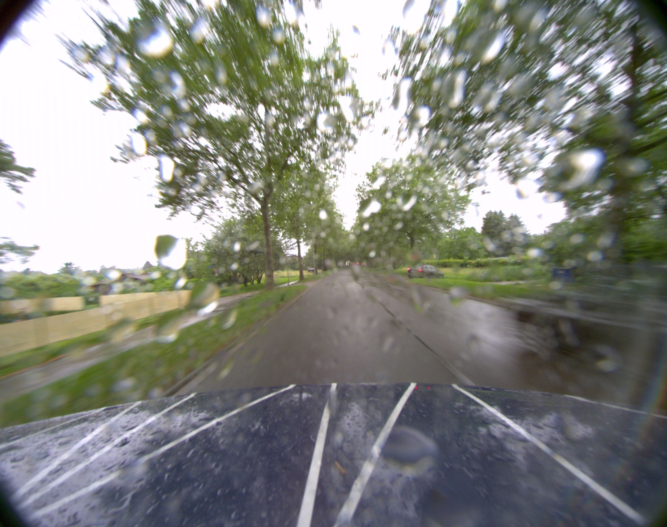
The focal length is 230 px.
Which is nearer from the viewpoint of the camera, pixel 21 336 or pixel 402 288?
pixel 21 336

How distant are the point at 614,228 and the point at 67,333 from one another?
67.8 ft

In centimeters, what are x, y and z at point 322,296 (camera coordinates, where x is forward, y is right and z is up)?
(1271, -67, -163)

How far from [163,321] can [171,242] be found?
53081 mm

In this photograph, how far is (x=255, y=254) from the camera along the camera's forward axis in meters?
33.0

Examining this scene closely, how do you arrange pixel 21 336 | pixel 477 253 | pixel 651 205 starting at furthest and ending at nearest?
pixel 477 253 > pixel 651 205 > pixel 21 336

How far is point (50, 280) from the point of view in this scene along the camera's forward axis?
3059 centimetres

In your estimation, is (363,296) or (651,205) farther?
(651,205)

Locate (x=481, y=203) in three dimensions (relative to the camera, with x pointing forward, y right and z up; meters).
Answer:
(28.62, 17.91, 7.63)

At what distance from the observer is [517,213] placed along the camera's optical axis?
63.9 m

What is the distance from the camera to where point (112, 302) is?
711 inches

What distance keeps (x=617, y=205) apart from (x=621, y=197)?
11.0 inches

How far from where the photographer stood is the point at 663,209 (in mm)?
17122

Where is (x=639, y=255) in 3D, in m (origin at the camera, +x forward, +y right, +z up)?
(14.51, 18.85, 0.64)

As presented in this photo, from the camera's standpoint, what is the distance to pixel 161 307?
46.7 ft

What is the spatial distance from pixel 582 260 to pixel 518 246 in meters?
54.3

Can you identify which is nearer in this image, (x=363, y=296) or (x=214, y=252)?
(x=363, y=296)

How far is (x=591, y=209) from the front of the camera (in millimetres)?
18617

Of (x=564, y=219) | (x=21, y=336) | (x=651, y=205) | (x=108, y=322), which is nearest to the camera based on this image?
(x=21, y=336)

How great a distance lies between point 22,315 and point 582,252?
138 ft

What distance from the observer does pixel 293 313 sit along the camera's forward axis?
848 centimetres

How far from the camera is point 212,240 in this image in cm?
2695

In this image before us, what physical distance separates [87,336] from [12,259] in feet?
53.0
